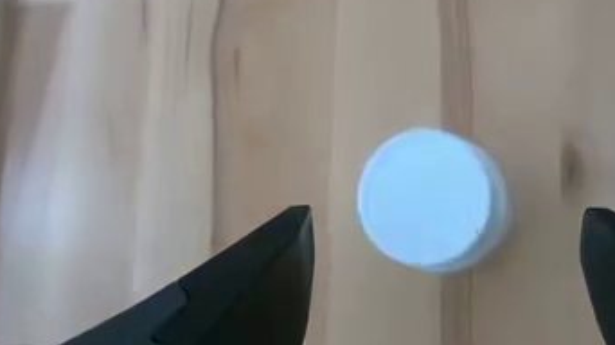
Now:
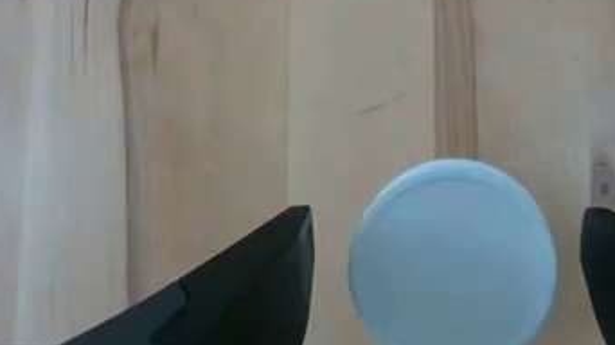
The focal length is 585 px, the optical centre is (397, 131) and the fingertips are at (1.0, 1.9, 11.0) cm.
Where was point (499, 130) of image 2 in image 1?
[489, 130]
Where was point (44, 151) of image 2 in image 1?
[155, 156]
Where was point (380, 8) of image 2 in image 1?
[401, 36]
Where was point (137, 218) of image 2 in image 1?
[220, 203]
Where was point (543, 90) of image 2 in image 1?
[524, 99]
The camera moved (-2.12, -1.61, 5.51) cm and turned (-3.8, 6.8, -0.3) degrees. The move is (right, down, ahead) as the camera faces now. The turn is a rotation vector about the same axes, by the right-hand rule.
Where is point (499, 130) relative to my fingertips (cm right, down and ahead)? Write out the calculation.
Match in image 1: (489, 130)
Lens distortion: small
With the camera's turn undone = (489, 130) rotated by (3.8, -6.8, 0.3) degrees = (419, 92)
Shift in x = 419 - 499 = -80 px
Pixels from centre = 419 - 397 = 22 px
Depth = (focal length * move right - pixels from centre * move ahead) / shift = (585 * (-2.12) - 22 * 5.51) / (-80) = (-1240.2 - 121.22) / (-80) = -1361.42 / (-80) = 17.0 cm
Right of the camera = (x - centre x) * depth / focal length = (499 - 397) * 17.0 / 585 = 3.0 cm
Down from the camera = (y - centre y) * depth / focal length = (130 - 131) * 17.0 / 585 = 0.0 cm
Offset = (right, down, depth) - fingertips = (3.0, 0.0, 17.0) - (1.0, 1.9, 11.0) = (2.0, -1.9, 6.0) cm
Between the fingers? no
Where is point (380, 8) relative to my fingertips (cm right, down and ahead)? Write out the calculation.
Match in image 1: (401, 36)
Lens distortion: small
With the camera's turn undone = (401, 36) rotated by (3.8, -6.8, 0.3) degrees = (331, -5)
Shift in x = 331 - 380 = -49 px
Pixels from centre = 331 - 397 = -66 px
Depth = (focal length * move right - pixels from centre * move ahead) / shift = (585 * (-2.12) - (-66) * 5.51) / (-49) = (-1240.2 - (-363.66)) / (-49) = -876.54 / (-49) = 17.9 cm
Right of the camera = (x - centre x) * depth / focal length = (380 - 397) * 17.9 / 585 = -0.5 cm
Down from the camera = (y - centre y) * depth / focal length = (8 - 131) * 17.9 / 585 = -3.8 cm
Offset = (right, down, depth) - fingertips = (-0.5, -3.8, 17.9) - (1.0, 1.9, 11.0) = (-1.5, -5.7, 6.9) cm
Between the fingers? no
